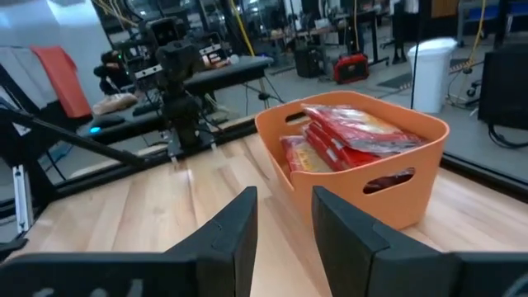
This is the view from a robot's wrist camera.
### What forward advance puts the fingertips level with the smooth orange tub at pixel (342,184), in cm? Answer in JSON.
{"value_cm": 13.8}

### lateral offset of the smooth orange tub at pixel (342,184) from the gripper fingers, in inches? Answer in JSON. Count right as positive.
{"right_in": 2.7}

